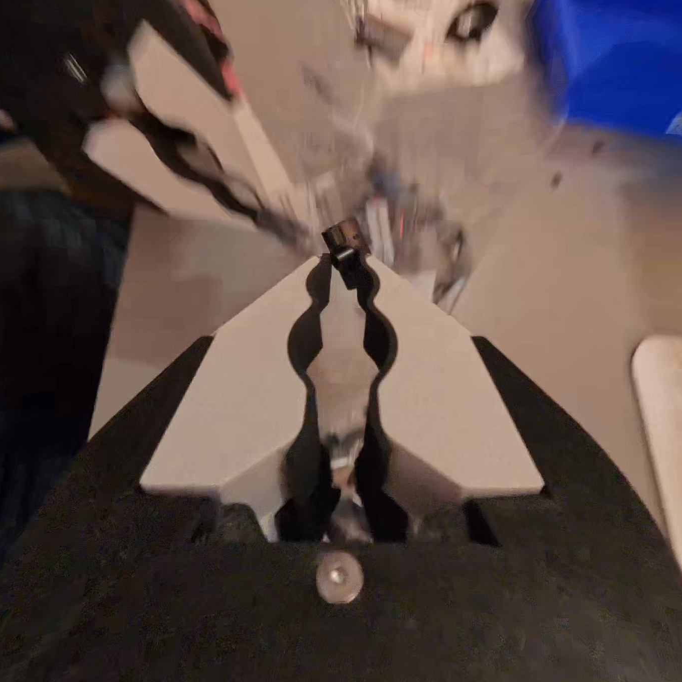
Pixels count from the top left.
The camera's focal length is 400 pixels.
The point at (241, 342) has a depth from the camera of 9.3 centimeters.
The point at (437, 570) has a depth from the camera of 5.4 centimeters.
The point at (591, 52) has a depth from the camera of 42.1 centimeters.
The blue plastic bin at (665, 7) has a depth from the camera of 43.7 centimeters.
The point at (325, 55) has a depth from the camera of 37.4 centimeters.
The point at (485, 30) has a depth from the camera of 38.8 centimeters.
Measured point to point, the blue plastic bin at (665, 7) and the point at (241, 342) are 66.8 centimeters apart.
